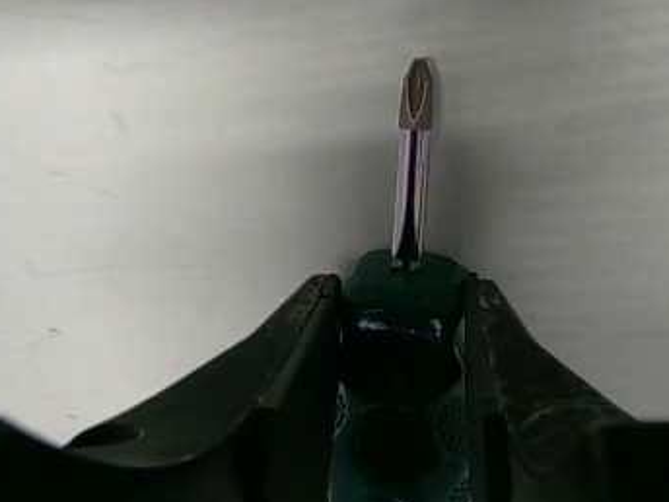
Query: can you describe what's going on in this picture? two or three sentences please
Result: a dark gripper is holding a screwdriver with a dark green handle between its two jaws. the metal shaft points away from the gripper, over a plain pale surface with a few faint scuffs and marks.
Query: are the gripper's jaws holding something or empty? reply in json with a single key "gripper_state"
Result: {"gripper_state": "holding something"}
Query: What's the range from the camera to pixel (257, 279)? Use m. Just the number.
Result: 0.166
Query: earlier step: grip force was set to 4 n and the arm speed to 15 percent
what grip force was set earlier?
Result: the grip force was set to 4 n.
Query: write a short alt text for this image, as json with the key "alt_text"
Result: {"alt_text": "a dark two-jaw gripper grasping a green-handled screwdriver above a pale surface"}
